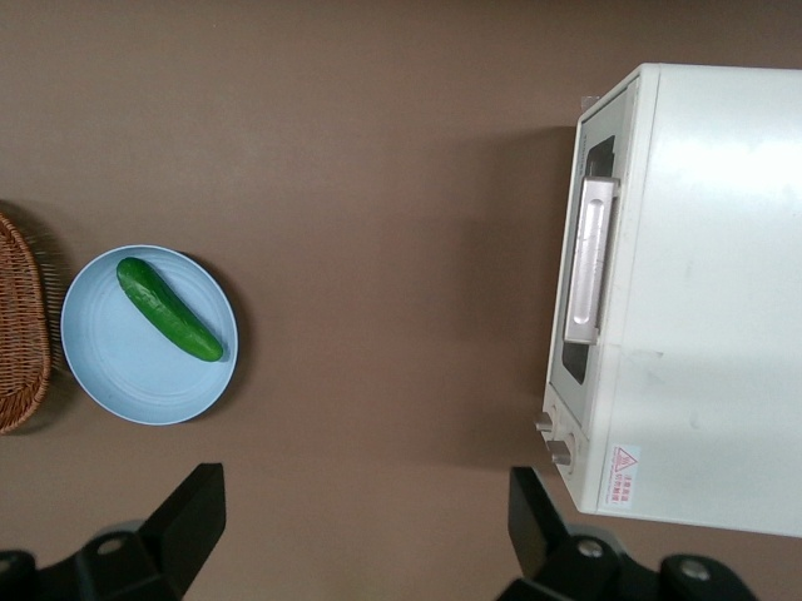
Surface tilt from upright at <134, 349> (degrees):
89 degrees
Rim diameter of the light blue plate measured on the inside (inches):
8 in
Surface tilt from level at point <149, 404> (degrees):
22 degrees
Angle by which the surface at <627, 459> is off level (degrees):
1 degree
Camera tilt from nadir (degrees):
9 degrees
